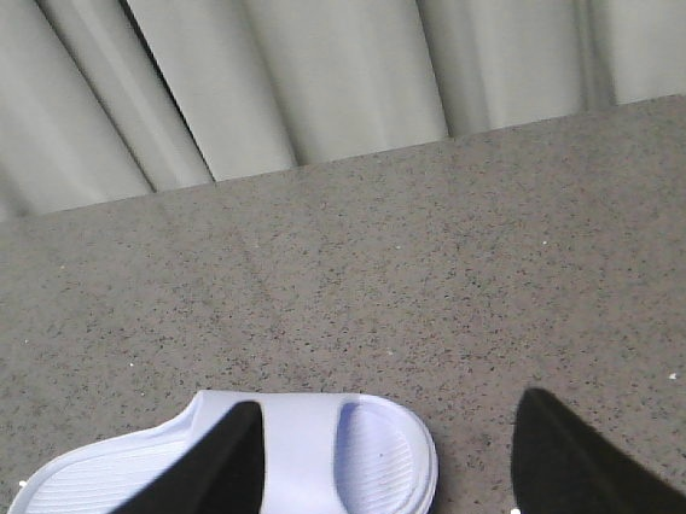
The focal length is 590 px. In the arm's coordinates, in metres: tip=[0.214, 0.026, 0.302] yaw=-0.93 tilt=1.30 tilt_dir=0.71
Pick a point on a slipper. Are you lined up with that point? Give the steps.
Slipper: pixel (350, 482)
Going straight down, the gripper lands: below the picture
Gap right in the picture ≈ -0.061 m
Gap up in the picture ≈ 0.107 m
Picture right, in the arm's axes = (cos(yaw), sin(yaw)) = (cos(-0.93), sin(-0.93)) = (0.598, -0.802)
Picture up, in the arm's axes = (-sin(yaw), cos(yaw)) = (0.802, 0.598)
Move = gap right × picture right + gap up × picture up = -0.061 × (0.598, -0.802) + 0.107 × (0.802, 0.598) = (0.049, 0.113) m
New position = tip + move = (0.214, 0.026) + (0.049, 0.113) = (0.263, 0.139) m
Distance to move = √(0.049² + 0.113²) = 0.123 m
Lined up (within 0.02 m)? 0.123 ≥ 0.02, so no
